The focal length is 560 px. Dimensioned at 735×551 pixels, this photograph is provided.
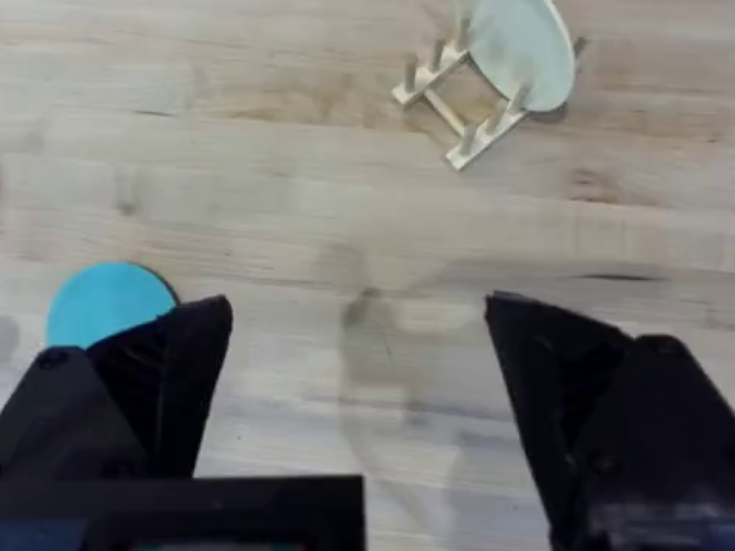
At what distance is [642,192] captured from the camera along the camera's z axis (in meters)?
0.447

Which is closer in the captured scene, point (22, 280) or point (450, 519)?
point (450, 519)

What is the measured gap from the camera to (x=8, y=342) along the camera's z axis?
1.548ft

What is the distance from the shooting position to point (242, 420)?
18.02 inches

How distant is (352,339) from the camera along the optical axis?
1.493ft

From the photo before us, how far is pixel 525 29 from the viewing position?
0.374 metres

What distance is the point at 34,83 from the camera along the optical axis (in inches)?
18.88

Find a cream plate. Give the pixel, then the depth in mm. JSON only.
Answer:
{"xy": [522, 45], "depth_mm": 388}

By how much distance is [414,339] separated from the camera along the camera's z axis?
452mm

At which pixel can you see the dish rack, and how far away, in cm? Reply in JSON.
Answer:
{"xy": [460, 112], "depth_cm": 45.7}

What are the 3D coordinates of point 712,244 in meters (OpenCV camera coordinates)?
(0.269, -0.025, 0.442)

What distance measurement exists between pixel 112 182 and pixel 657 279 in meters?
0.453

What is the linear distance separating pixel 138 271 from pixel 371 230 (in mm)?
196

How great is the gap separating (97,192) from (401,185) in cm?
25.9

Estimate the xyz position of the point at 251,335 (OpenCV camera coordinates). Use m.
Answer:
(-0.095, 0.050, 0.460)

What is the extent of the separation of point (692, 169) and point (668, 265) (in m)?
0.079

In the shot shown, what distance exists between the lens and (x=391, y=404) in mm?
451

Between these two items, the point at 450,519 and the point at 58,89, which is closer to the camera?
the point at 450,519
